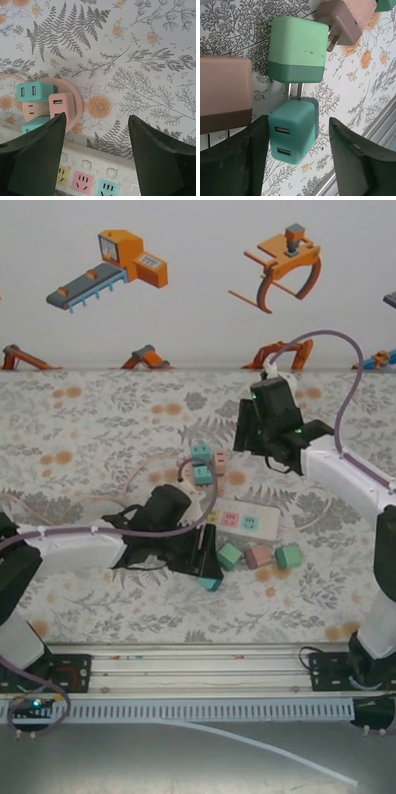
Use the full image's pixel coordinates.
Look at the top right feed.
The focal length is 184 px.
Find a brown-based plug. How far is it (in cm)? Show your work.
Position in the image: (212, 91)
Opposite edges: (213, 55), (216, 131)
Span in pixels = sqrt((216 - 213)^2 + (131 - 55)^2) = 76 px
True span: about 4.5 cm
Distance from the camera = focal length * true span / span in pixels = 184 * 4.5 / 76 = 10.9 cm
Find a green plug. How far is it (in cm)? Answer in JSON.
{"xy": [298, 47], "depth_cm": 12.6}
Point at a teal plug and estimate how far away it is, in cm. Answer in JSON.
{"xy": [292, 131], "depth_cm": 12.4}
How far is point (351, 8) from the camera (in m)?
0.144
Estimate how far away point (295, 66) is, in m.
0.130
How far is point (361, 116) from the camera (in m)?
0.247
